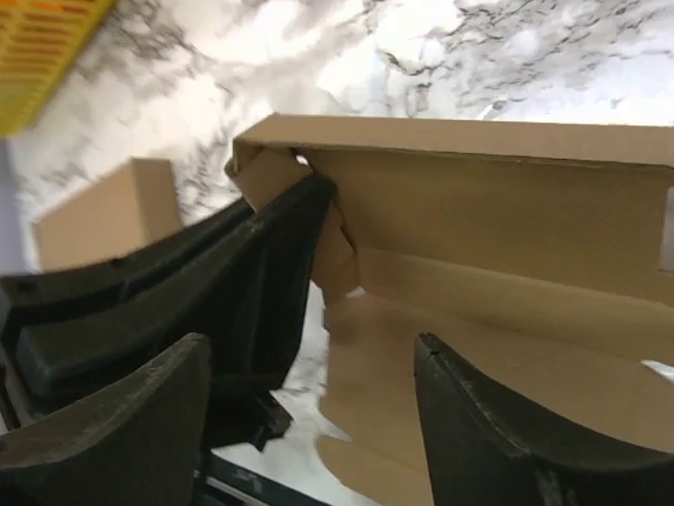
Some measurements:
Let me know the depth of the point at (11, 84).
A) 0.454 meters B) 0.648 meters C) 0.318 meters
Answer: A
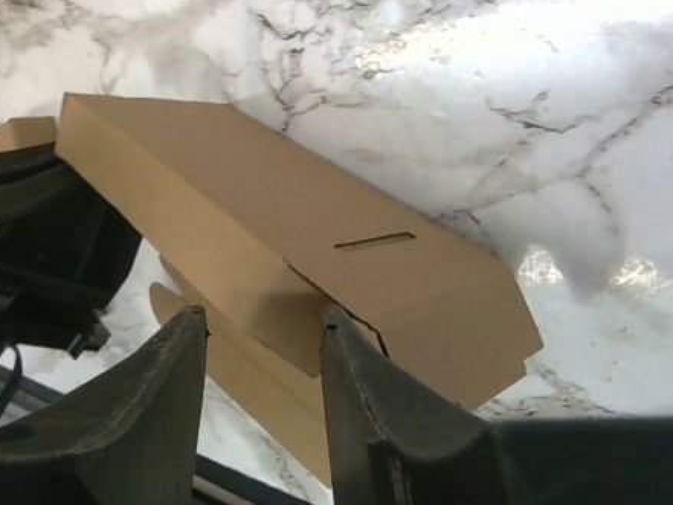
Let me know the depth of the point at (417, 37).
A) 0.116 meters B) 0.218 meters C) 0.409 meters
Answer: B
